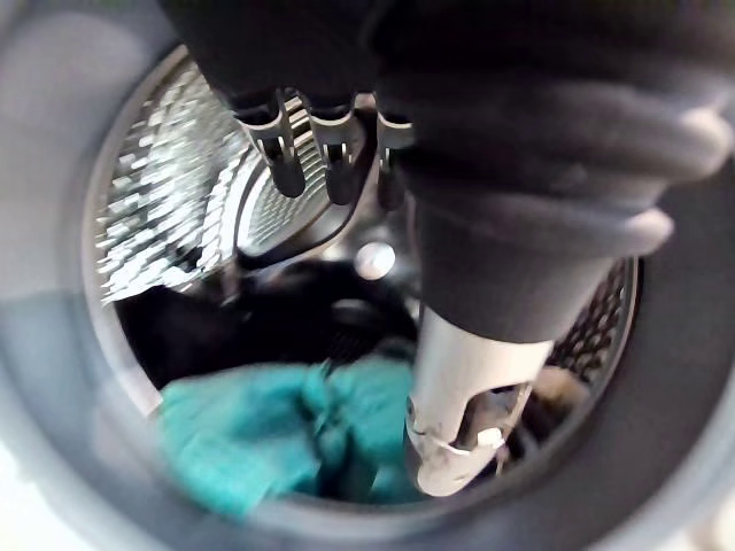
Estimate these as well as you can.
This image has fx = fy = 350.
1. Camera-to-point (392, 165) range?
roughly 13.9 centimetres
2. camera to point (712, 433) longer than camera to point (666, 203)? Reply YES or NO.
NO
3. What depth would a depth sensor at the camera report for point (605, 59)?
roughly 4.5 centimetres
